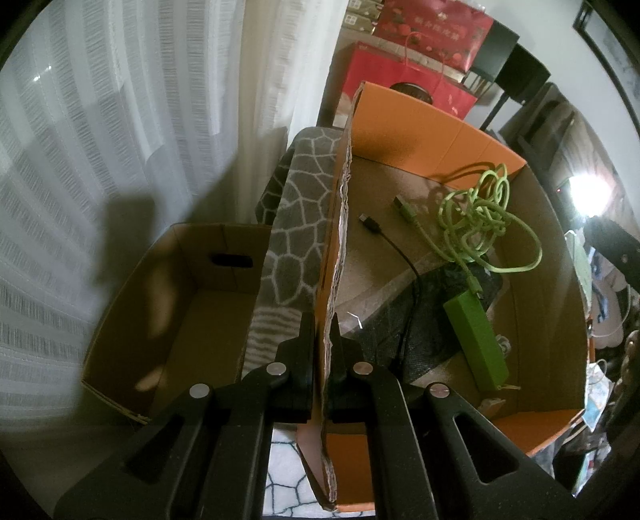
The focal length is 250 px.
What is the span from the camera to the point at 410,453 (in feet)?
0.146

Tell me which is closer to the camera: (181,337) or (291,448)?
(291,448)

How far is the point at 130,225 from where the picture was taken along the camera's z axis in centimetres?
24.9

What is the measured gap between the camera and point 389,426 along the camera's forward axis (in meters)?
0.055

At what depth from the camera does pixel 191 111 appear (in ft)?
0.712

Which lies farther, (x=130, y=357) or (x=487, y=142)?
(x=130, y=357)

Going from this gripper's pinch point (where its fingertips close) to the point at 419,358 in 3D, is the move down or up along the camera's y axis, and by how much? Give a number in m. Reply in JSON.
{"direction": "down", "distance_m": 0.046}

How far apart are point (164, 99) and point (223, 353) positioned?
1.266ft

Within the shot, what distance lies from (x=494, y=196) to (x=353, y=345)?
23.9 centimetres

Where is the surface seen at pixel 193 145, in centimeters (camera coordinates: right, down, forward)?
(-16.2, -14.5, 26.4)

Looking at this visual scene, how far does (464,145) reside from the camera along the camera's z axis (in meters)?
0.226

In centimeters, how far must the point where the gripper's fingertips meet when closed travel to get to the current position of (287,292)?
5.9

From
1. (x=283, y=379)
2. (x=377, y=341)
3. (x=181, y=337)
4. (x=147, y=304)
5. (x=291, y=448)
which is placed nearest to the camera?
(x=283, y=379)

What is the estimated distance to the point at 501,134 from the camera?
847 mm

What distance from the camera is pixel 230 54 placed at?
17.5 centimetres

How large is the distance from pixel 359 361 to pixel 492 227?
0.655 feet

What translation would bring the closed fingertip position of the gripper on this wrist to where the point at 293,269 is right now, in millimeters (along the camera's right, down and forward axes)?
(-20, -26, 63)

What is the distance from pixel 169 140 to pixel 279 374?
306 mm

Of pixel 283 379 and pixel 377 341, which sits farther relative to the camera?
pixel 377 341

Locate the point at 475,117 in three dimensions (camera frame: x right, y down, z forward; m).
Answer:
(0.730, -0.654, 0.843)

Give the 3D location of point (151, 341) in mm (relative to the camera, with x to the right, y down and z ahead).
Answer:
(-263, 131, 308)

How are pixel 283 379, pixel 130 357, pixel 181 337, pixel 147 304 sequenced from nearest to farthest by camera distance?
pixel 283 379
pixel 130 357
pixel 147 304
pixel 181 337

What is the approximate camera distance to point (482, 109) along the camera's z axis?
791 millimetres

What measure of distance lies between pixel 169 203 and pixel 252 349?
275 mm

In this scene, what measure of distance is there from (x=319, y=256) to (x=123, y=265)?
0.274 meters

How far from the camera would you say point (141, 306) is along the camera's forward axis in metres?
0.289

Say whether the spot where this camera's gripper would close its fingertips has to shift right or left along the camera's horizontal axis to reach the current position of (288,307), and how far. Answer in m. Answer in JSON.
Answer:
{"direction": "left", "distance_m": 0.022}
